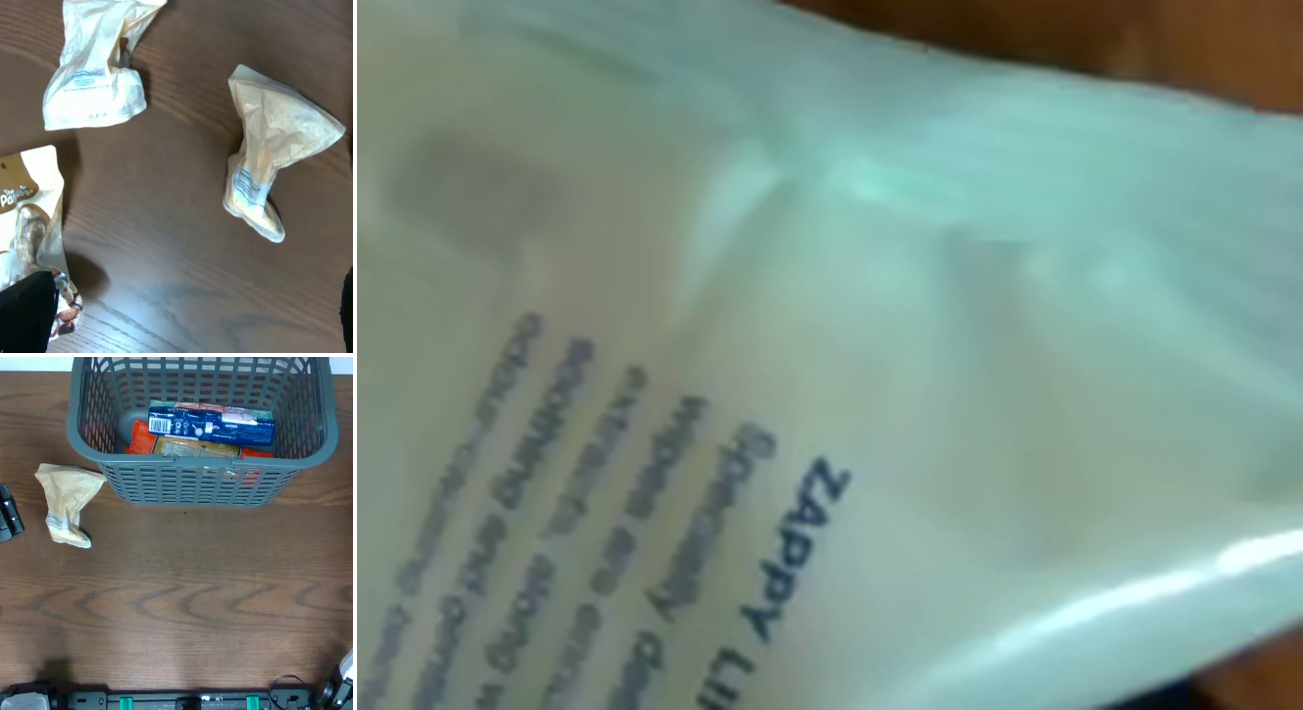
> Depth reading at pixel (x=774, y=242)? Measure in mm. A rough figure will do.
66 mm
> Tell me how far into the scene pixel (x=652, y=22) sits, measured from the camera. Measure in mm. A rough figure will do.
70 mm
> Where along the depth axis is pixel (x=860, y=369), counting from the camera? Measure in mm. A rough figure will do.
64 mm
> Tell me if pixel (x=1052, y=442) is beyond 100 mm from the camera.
no
